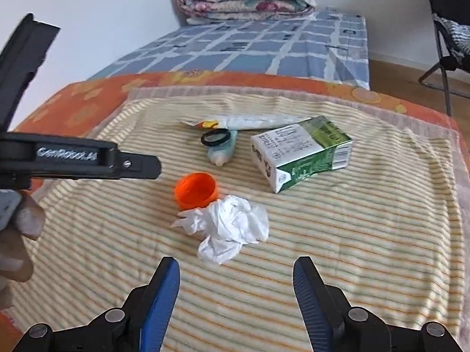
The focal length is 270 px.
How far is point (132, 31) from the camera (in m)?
1.036
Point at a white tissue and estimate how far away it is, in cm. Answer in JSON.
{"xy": [231, 223], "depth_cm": 24.2}
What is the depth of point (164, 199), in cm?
31.3
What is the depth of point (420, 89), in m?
1.112
